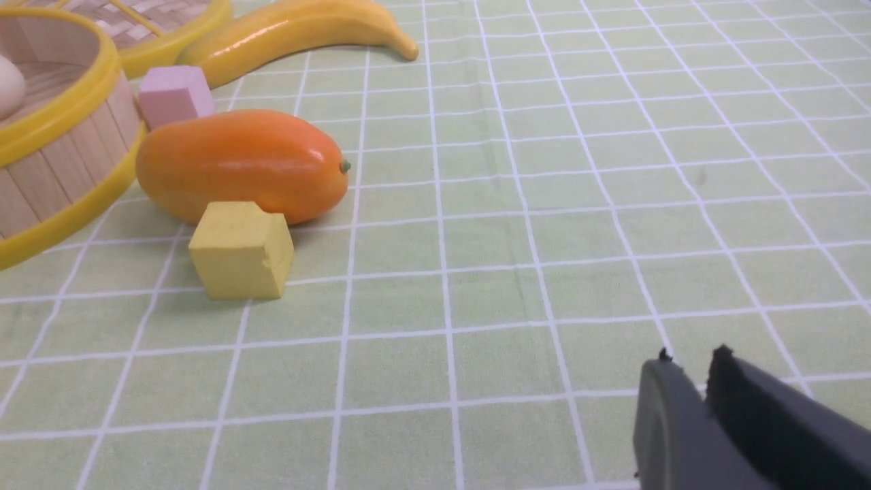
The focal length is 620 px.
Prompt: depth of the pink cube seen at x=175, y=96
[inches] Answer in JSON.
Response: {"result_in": 16.1}

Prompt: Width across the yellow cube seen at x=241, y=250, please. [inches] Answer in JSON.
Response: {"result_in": 2.1}

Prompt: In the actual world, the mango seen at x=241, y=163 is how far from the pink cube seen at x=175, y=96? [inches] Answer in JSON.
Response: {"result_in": 5.2}

